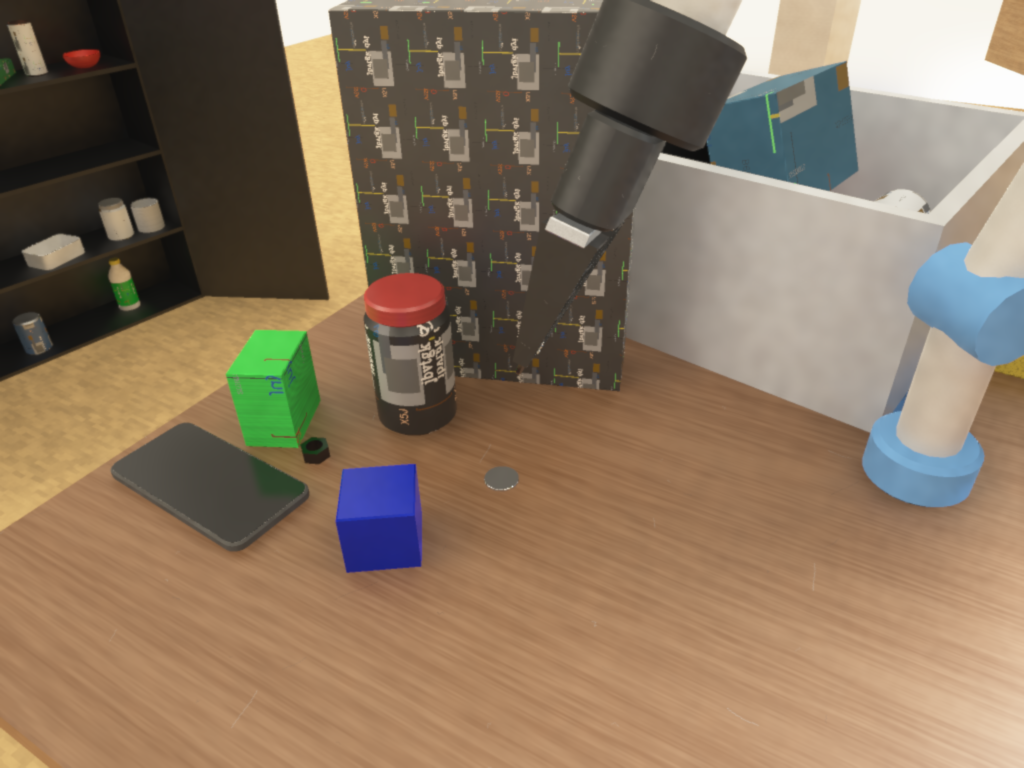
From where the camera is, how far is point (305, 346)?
1.942 ft

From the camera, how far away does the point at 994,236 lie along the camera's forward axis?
0.436 meters

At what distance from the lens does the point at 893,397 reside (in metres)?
0.580

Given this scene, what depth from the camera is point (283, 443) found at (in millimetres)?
581

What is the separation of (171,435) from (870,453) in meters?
0.515

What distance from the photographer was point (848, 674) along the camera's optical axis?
0.416 metres

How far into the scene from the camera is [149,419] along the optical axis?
2.064 m

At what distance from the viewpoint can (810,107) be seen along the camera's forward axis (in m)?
0.624

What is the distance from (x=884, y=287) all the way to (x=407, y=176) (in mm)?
346

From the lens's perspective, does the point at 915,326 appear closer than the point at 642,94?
No

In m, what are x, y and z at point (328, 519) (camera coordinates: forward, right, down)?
(0.520, -0.125, 0.092)

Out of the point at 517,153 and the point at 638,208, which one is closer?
the point at 517,153

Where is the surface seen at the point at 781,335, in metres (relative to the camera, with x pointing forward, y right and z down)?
(0.596, 0.211, -0.038)

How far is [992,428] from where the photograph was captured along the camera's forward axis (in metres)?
0.585

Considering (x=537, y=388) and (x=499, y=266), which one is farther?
(x=537, y=388)

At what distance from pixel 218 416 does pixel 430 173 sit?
26.1 centimetres

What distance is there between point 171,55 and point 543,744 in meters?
2.320
